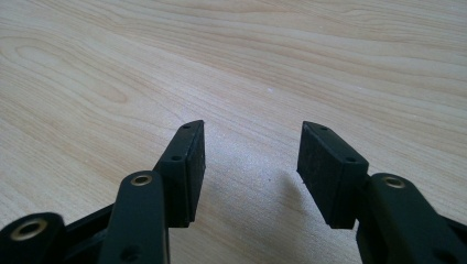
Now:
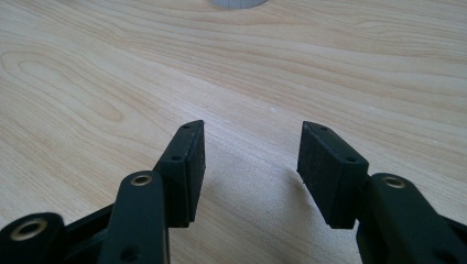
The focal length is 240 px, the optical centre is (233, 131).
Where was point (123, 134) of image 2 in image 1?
[129, 114]
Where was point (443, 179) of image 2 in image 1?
[421, 148]
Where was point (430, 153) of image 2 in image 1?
[410, 126]
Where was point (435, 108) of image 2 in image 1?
[414, 87]
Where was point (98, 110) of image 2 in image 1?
[102, 93]
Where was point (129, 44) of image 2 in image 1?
[127, 30]
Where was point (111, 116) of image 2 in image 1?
[116, 98]
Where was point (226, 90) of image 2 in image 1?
[225, 73]
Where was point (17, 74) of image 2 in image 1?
[15, 59]
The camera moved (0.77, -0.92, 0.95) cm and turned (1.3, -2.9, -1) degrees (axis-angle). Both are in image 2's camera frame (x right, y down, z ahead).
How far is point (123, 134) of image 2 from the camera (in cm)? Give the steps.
Same point in image 1: (129, 114)
Lens distortion: small
Without the rotation = (129, 114) rotated by (-1.3, 2.9, 1) degrees = (144, 118)
Parallax in x = 144 - 123 = 21 px
Pixels from centre = 144 - 233 = -89 px
Depth = (focal length · move right - pixels from centre · move ahead) / parallax = (240 · 0.77 - (-89) · 0.95) / 21 = (184.8 - (-84.55)) / 21 = 269.35 / 21 = 12.8 cm
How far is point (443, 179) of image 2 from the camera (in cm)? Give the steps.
Same point in image 1: (421, 148)
Lens distortion: small
Without the rotation = (421, 148) rotated by (-1.3, 2.9, 1) degrees = (441, 158)
Parallax in y = 158 - 179 = -21 px
Pixels from centre = 158 - 131 = 27 px
Depth = (focal length · move down - pixels from centre · move ahead) / parallax = (240 · (-0.92) - 27 · 0.95) / (-21) = (-220.8 - 25.65) / (-21) = -246.45 / (-21) = 11.7 cm
